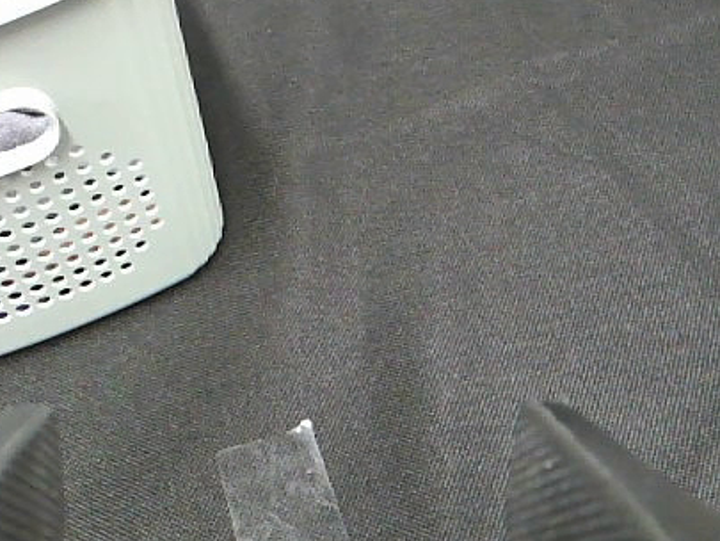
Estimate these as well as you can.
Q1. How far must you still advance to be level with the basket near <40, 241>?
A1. 26.0 centimeters.

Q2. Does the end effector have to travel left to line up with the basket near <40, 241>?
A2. Yes.

